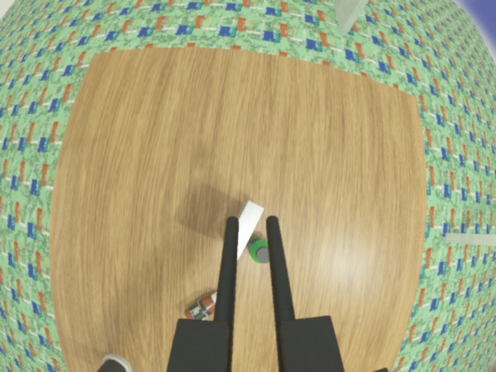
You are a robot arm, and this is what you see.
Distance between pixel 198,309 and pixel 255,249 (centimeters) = 19.4
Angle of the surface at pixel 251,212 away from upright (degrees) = 90
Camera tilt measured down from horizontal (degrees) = 82
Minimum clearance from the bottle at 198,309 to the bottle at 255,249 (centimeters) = 11.6
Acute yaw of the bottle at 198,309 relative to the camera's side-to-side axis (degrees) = 38
